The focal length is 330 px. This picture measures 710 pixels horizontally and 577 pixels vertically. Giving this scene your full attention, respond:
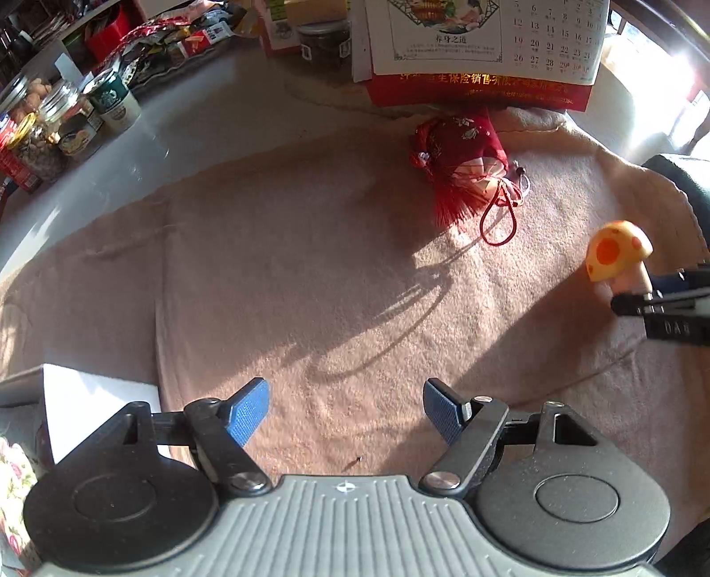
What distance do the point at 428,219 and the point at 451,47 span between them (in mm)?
142

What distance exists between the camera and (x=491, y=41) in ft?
0.567

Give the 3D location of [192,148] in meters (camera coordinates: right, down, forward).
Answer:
(-0.170, -0.173, 0.300)

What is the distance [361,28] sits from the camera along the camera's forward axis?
0.619 ft

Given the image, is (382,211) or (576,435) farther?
(382,211)

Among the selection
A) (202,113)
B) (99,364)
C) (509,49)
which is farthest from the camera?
(202,113)

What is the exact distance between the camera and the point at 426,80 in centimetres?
21.4

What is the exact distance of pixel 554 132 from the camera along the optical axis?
0.240m

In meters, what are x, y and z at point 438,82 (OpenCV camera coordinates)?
(0.072, -0.182, 0.216)

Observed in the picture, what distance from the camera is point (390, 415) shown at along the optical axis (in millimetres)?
209

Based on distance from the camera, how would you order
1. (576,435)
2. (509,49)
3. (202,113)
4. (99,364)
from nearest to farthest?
(576,435), (509,49), (99,364), (202,113)

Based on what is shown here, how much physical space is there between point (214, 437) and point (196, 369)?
0.170m

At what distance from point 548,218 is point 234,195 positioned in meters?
0.277

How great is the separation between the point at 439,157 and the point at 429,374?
161 millimetres

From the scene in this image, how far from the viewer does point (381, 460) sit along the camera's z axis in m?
0.201

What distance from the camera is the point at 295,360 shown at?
225 mm

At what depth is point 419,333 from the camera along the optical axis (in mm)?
223

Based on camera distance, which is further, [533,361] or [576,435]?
[533,361]

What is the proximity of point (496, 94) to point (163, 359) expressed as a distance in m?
0.356

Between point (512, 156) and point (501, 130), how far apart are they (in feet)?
0.098

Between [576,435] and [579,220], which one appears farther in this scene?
[579,220]

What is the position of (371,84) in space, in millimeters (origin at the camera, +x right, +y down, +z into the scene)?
(18, -184, 227)

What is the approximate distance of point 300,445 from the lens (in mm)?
207
